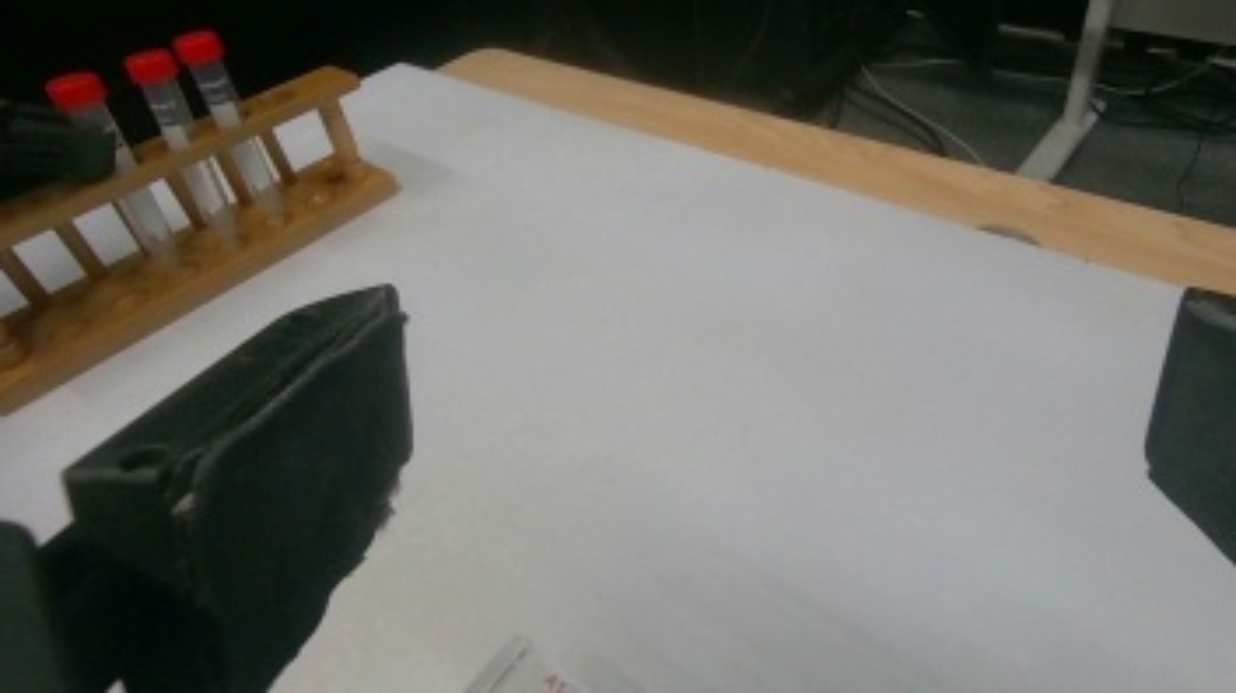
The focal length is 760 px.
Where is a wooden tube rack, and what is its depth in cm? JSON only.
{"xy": [26, 351], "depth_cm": 39.3}
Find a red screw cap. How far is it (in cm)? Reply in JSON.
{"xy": [152, 68], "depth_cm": 39.0}
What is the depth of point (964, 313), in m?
0.381
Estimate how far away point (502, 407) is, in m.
0.357
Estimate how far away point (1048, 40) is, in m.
2.094
